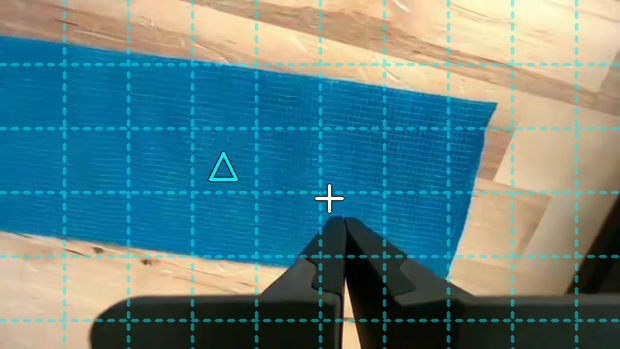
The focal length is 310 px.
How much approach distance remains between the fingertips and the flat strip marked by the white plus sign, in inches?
Roughly 1.9 inches.
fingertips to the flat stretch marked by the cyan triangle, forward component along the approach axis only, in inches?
Roughly 2.1 inches.
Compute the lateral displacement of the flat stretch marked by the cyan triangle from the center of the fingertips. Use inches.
2.2 inches left.
